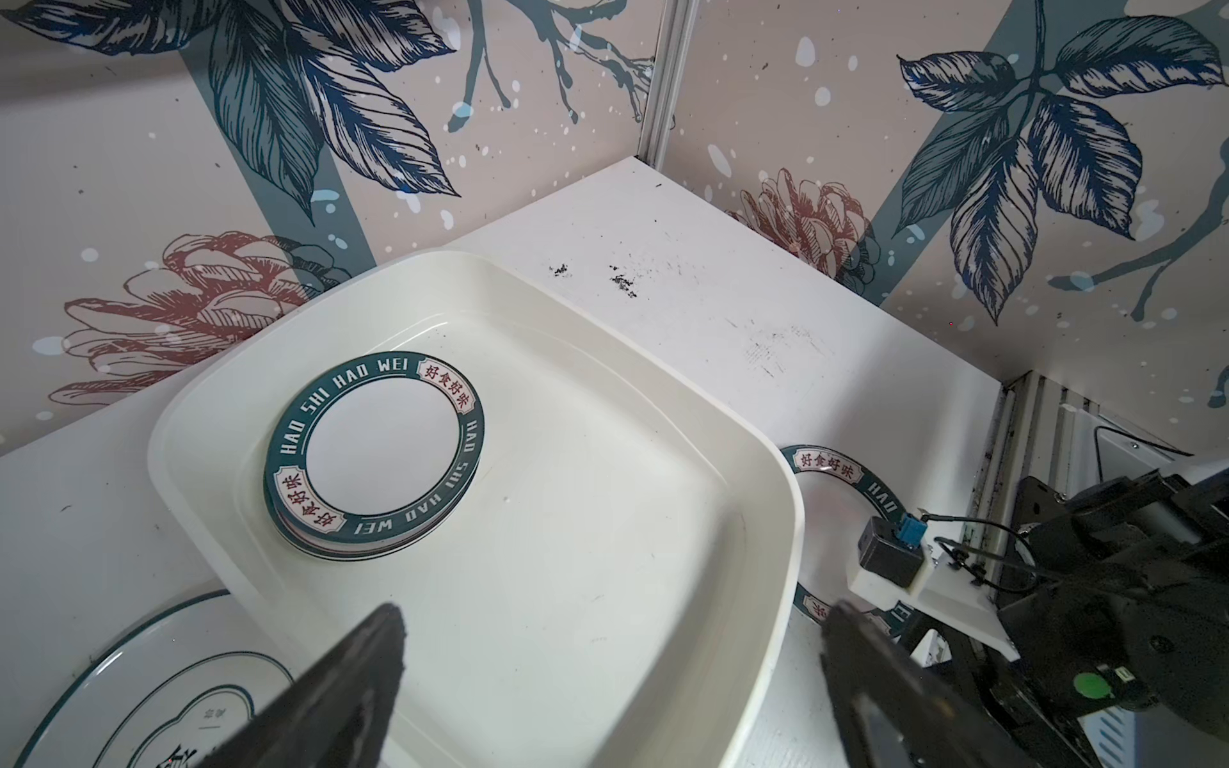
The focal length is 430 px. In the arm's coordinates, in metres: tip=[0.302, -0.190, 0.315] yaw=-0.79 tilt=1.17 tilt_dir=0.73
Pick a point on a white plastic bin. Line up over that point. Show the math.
White plastic bin: pixel (599, 532)
Going straight down, the gripper lands at: (558, 724)
Error right in the picture ≈ 0.030 m
Error up in the picture ≈ 0.135 m
Picture right, in the arm's axes = (cos(yaw), sin(yaw)) = (cos(-0.79), sin(-0.79)) = (0.704, -0.710)
Picture up, in the arm's axes = (-sin(yaw), cos(yaw)) = (0.710, 0.704)
Move = error right · picture right + error up · picture up = 0.030 · (0.704, -0.710) + 0.135 · (0.710, 0.704) = (0.117, 0.074) m
New position = tip + move = (0.302, -0.190) + (0.117, 0.074) = (0.419, -0.116) m
Length of the move = √(0.117² + 0.074²) = 0.138 m
Lined up to begin with (within 0.02 m)? 0.138 ≥ 0.02, so no
